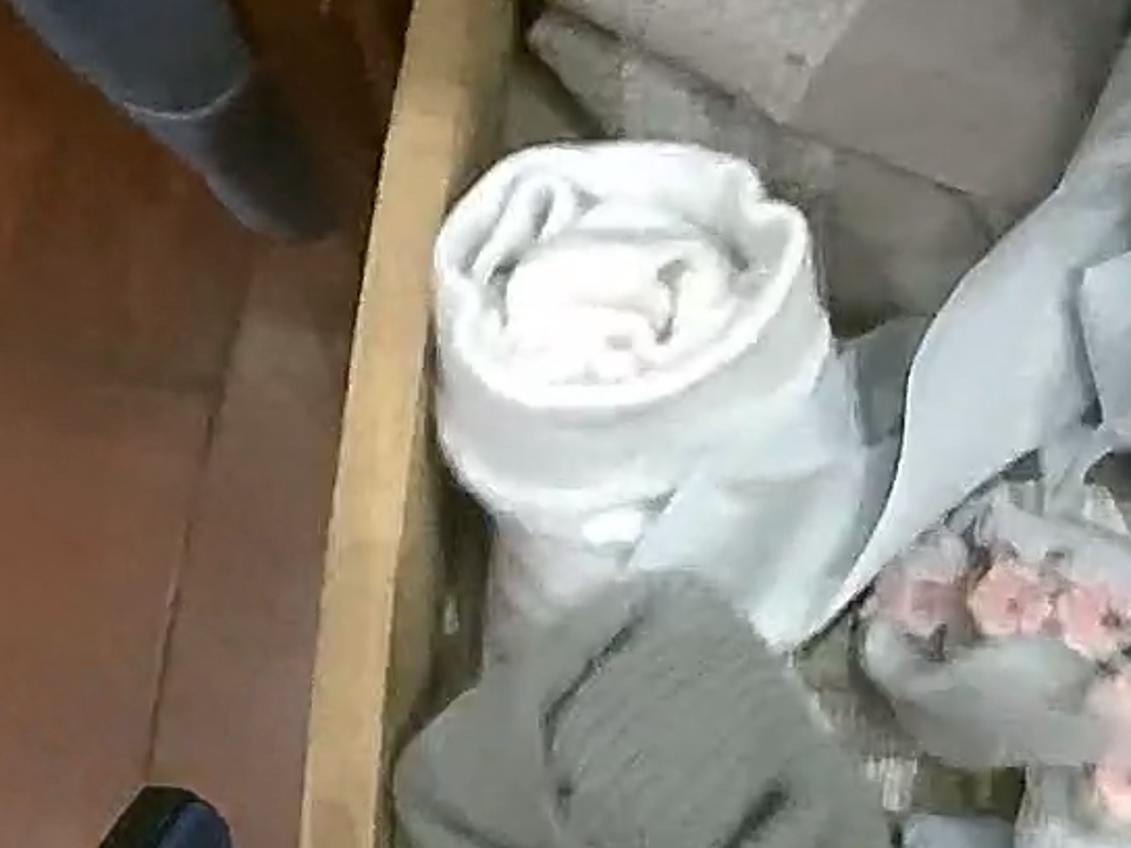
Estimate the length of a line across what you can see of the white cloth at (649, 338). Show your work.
True size ~ 6.2 cm
Edge pixels: (649, 144), (649, 570)
Size in pixels = 570 - 144 = 426 px
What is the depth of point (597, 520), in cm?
17.7
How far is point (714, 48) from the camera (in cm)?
21.6
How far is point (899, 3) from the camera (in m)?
0.208
